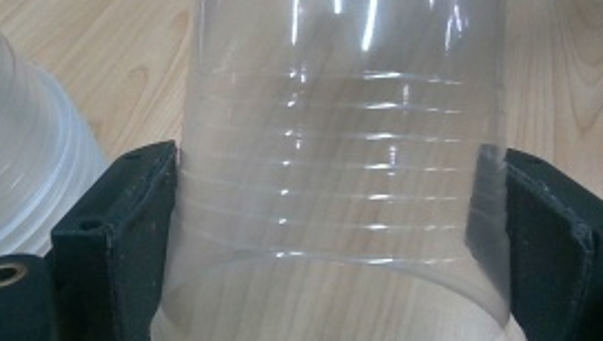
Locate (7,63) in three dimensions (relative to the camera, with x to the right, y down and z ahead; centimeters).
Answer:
(-6.5, -2.4, 10.2)

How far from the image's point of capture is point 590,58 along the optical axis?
0.821 feet

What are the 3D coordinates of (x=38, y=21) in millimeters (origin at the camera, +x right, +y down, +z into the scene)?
(-167, -95, 296)

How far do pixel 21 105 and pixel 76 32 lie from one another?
20.8 cm

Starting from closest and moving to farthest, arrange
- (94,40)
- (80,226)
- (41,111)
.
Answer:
(80,226), (41,111), (94,40)

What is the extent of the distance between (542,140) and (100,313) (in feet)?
0.683

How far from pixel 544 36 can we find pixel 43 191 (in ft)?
0.836

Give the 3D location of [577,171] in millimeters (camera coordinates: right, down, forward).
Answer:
(119, 0, 212)

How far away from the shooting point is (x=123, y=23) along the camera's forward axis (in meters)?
0.286

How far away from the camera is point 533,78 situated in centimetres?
24.3

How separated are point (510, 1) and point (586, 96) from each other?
77 mm

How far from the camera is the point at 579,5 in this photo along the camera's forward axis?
0.274m

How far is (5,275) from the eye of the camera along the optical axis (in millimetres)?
66

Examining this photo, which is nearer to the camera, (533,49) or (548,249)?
(548,249)

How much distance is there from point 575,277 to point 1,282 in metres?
0.079

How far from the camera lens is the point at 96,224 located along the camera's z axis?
70mm

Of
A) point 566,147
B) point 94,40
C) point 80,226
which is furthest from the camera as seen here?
point 94,40

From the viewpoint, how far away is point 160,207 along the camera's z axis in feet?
0.285

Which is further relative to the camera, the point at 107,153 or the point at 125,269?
the point at 107,153

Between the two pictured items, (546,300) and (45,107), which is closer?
(546,300)

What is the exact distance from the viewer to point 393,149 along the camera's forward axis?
75 mm

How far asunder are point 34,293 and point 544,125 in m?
0.225

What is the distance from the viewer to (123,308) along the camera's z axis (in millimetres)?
70
